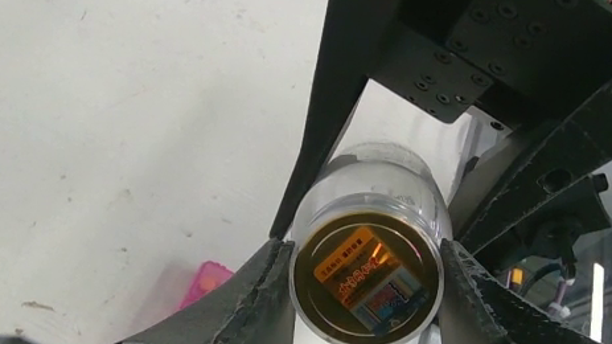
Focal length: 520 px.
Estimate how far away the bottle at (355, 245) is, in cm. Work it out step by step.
True size ≈ 3.6 cm
Opposite edges: (294, 244), (437, 248)
Size in the image = √((437 - 294)² + (248 - 244)²) = 143 px
Distance = focal length × true size / size in the image = 520 × 3.6 / 143 = 13.1 cm
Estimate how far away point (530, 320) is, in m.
0.087
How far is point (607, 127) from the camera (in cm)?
14.0
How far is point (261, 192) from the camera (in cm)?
40.4
